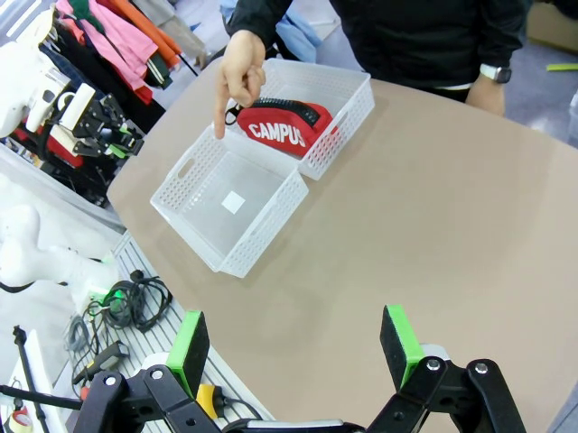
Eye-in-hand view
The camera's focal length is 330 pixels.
How far does the camera sit from pixel (51, 195)?
A) 112.7 cm
B) 163.5 cm
B
Let me know the depth of pixel (282, 360).
A) 79.5 cm
B) 45.7 cm
B
is pixel (152, 292) nearer to camera compared to pixel (330, 31)
A) Yes
B) No
A
Estimate depth: pixel (244, 308).
A) 52.7 cm
B) 246.9 cm
C) 534.4 cm
D) 114.1 cm
A
Which one is closer up, pixel (86, 239) or pixel (167, 151)?
A) pixel (86, 239)
B) pixel (167, 151)
B
